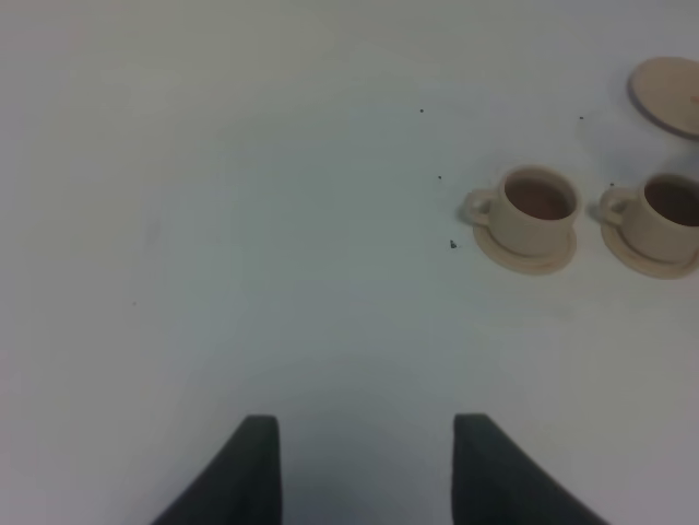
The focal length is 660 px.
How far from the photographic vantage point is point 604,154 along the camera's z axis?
550 millimetres

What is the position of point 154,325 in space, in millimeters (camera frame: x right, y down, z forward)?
(-124, 36, 411)

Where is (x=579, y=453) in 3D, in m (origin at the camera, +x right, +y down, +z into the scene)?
(0.126, 0.105, 0.376)

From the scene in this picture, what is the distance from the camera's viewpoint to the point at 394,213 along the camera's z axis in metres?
0.488

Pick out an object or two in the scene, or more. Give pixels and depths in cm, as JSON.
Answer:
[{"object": "larger saucer", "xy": [668, 94], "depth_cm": 59.6}]

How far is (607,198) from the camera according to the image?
0.471 meters

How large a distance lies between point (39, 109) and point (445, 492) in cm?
42.1

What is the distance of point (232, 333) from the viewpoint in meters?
0.412

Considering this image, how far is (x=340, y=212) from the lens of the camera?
1.591 feet

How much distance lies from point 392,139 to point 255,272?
0.574ft

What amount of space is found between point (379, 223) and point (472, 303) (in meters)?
0.092

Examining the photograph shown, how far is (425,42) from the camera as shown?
24.80 inches

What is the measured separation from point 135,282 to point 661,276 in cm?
35.5

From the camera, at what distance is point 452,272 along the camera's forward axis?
1.497 feet

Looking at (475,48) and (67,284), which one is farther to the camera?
(475,48)

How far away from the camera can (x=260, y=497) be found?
10.1cm

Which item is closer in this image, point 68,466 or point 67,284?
point 68,466

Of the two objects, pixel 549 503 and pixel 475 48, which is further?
pixel 475 48
